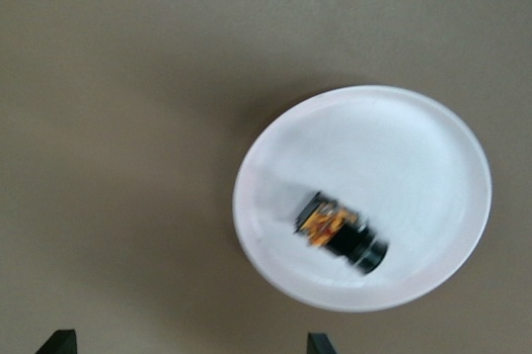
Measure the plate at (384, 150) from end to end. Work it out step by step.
Real size: about 18.4 cm
Opposite edges: (233, 198), (490, 198)
Size in pixels = 490 - 233 = 257 px
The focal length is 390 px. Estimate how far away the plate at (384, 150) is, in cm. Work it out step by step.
Depth = focal length * real size / size in pixels = 390 * 18.4 / 257 = 27.9 cm
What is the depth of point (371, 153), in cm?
28.9
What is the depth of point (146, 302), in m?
0.383
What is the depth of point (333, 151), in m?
0.293
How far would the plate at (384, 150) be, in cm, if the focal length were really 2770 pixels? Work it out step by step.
Depth = focal length * real size / size in pixels = 2770 * 18.4 / 257 = 198.3 cm
